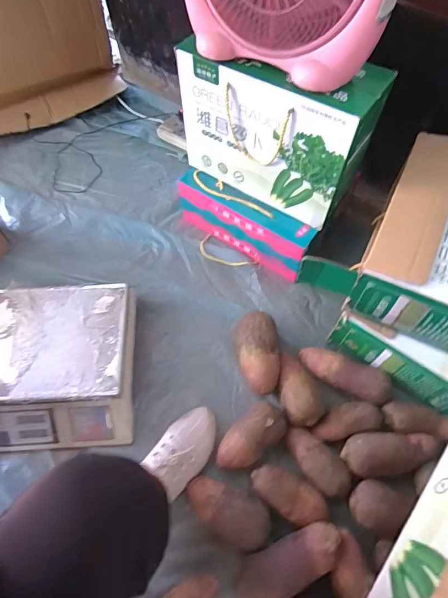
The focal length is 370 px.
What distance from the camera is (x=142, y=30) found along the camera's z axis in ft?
3.68

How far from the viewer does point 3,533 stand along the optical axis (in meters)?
0.31

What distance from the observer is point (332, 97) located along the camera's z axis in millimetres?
573

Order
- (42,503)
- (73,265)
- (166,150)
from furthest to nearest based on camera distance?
(166,150) → (73,265) → (42,503)

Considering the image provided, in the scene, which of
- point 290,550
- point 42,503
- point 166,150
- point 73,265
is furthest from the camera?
point 166,150

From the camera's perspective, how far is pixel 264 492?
65.1 cm

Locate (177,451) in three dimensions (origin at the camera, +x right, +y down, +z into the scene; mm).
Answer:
(-82, 262, 662)

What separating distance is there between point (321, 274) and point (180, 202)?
0.45m

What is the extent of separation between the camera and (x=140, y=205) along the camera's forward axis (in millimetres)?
1012

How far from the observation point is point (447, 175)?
0.67 meters

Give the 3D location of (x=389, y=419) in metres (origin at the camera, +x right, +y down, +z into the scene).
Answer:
(0.307, 0.221, 0.713)

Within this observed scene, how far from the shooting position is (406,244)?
614 millimetres

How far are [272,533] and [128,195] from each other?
0.87 m

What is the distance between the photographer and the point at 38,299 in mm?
772

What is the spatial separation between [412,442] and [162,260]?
0.64 meters

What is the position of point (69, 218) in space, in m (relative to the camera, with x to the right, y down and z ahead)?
(-0.416, -0.220, 0.992)

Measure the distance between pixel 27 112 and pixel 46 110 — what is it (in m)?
0.06

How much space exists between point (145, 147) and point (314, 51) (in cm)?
68.7

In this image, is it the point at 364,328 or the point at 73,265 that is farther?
the point at 73,265

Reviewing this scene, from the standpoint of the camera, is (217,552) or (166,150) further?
(166,150)

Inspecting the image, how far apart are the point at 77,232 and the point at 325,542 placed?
33.78 inches

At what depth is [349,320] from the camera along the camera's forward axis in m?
0.71

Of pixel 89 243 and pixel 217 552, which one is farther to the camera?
pixel 89 243
